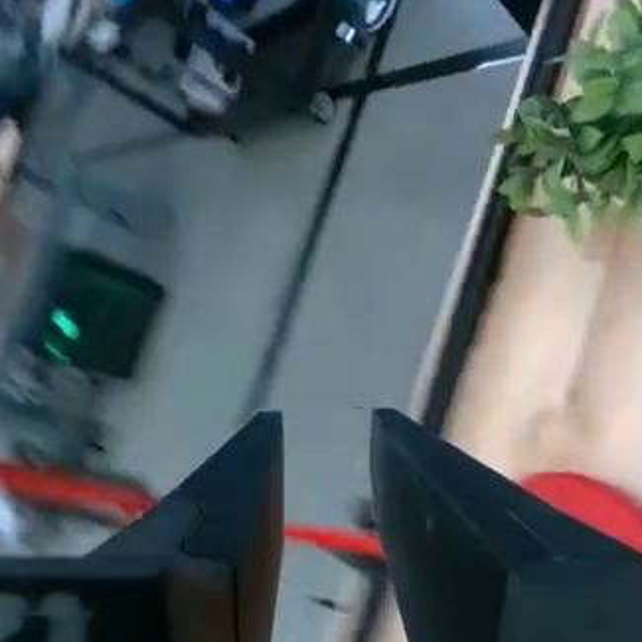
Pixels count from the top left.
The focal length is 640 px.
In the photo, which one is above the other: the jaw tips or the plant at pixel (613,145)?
the plant at pixel (613,145)
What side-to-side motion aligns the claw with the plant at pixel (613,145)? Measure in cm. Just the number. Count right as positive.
18.9
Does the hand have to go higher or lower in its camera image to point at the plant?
up
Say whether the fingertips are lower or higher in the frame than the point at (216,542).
higher
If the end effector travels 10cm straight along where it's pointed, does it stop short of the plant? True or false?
true
